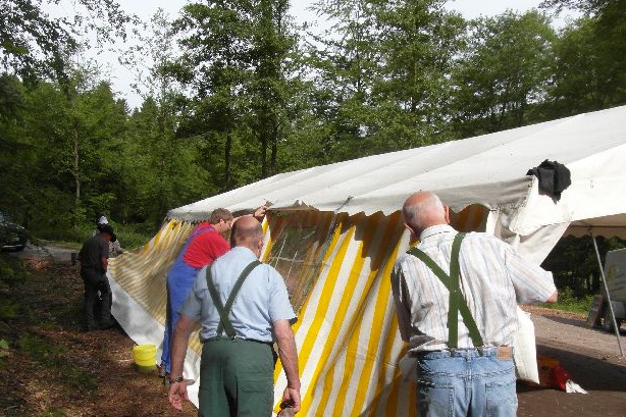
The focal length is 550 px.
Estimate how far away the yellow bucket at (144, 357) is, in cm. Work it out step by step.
Edges: (144, 344), (144, 371)
Real size ≈ 33.8 cm
Apparent size = 371 - 344 = 27 px
Distance = focal length * real size / apparent size = 550 * 33.8 / 27 = 688.5 cm
